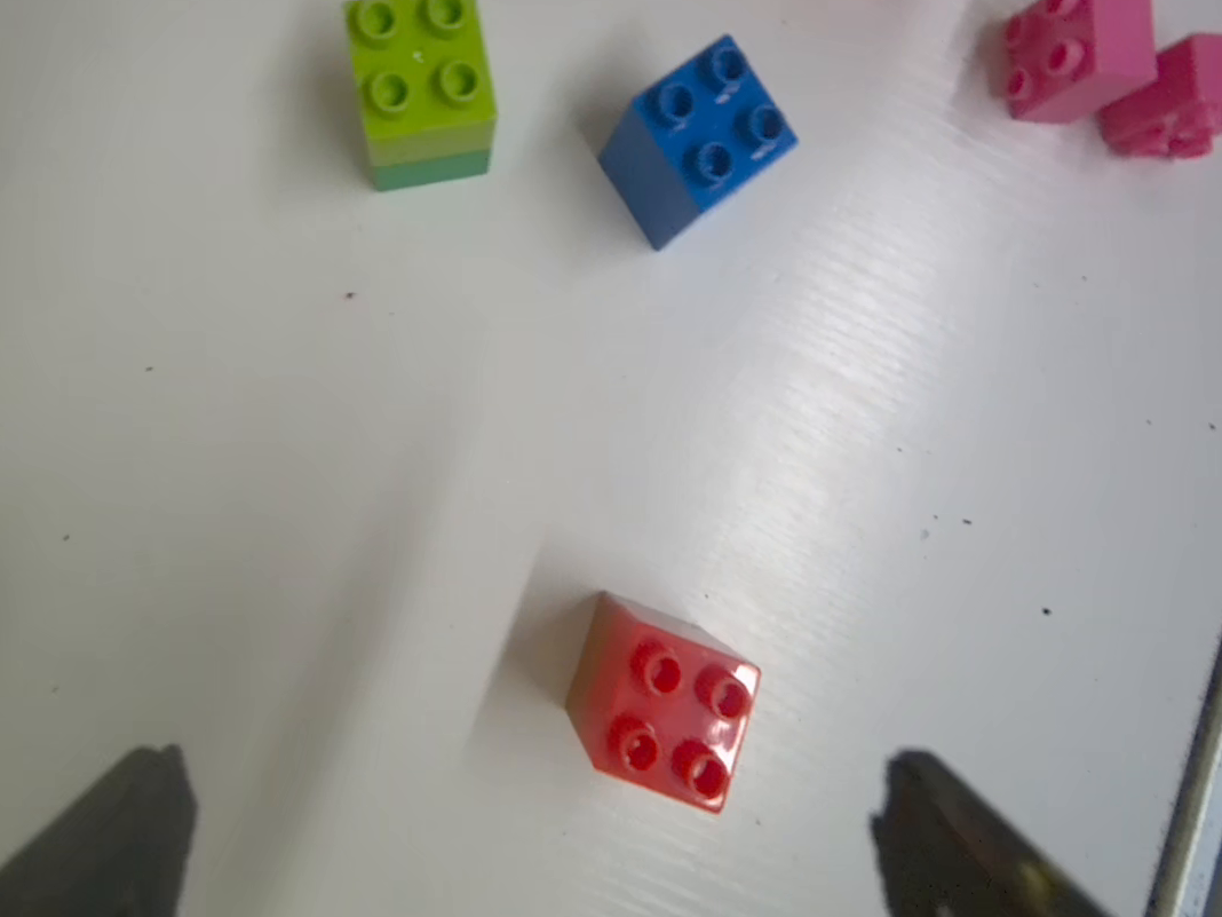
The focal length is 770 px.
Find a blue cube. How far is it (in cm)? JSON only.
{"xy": [699, 136], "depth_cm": 18.8}
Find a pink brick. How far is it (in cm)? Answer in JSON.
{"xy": [1080, 40], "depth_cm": 21.8}
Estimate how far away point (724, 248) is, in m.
0.23
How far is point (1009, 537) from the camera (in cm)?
22.8
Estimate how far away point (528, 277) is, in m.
0.22
